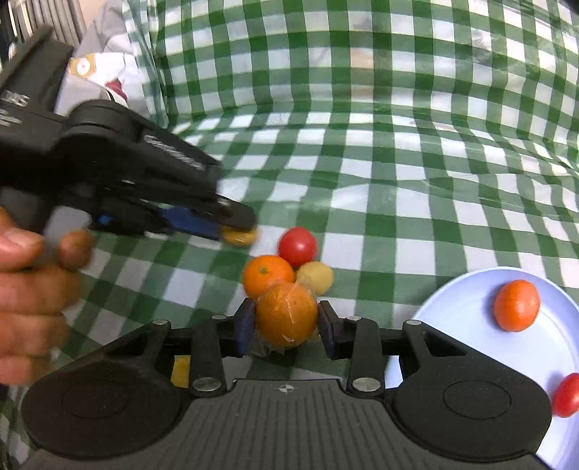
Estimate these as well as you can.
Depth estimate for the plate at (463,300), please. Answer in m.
0.157 meters
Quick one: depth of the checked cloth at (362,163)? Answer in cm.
28.3 centimeters
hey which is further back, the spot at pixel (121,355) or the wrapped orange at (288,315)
The wrapped orange at (288,315)
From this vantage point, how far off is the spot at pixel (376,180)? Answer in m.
0.262 meters
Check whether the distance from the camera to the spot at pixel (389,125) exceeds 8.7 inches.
Yes
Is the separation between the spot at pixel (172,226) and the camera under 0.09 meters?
No
